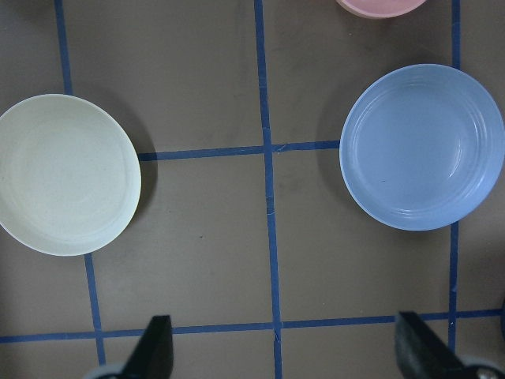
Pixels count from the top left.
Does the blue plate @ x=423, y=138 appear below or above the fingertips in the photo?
above
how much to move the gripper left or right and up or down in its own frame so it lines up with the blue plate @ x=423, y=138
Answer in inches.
right by 7.9, up by 3.7
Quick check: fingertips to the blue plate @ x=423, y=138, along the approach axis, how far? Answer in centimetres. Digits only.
31.0
